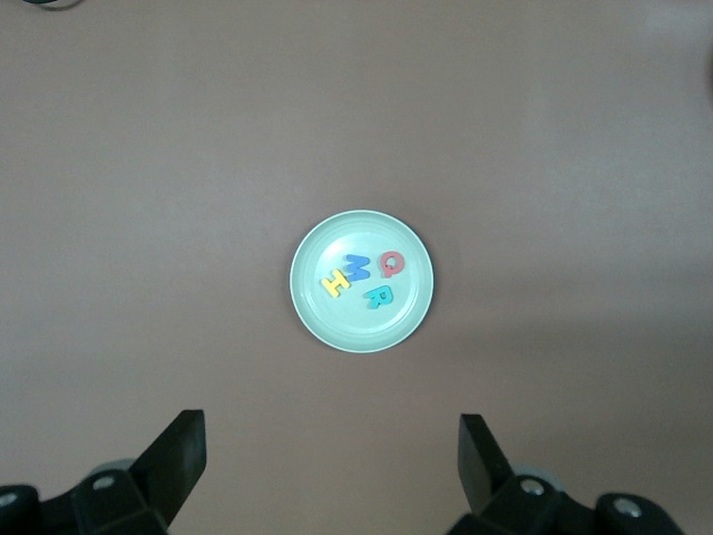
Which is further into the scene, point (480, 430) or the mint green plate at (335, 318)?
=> The more distant is the mint green plate at (335, 318).
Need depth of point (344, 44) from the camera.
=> 60 cm.
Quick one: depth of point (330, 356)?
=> I'd say 64 cm.
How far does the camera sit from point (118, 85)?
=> Close to 62 cm.
